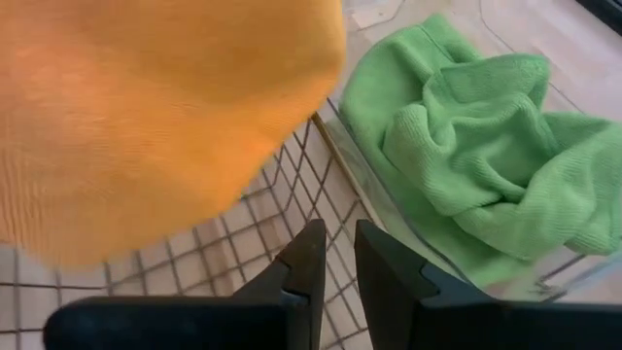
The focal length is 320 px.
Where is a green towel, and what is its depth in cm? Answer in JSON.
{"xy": [500, 171], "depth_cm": 21.4}
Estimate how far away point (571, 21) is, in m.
0.411
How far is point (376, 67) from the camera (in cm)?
27.1
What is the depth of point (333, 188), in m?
0.298
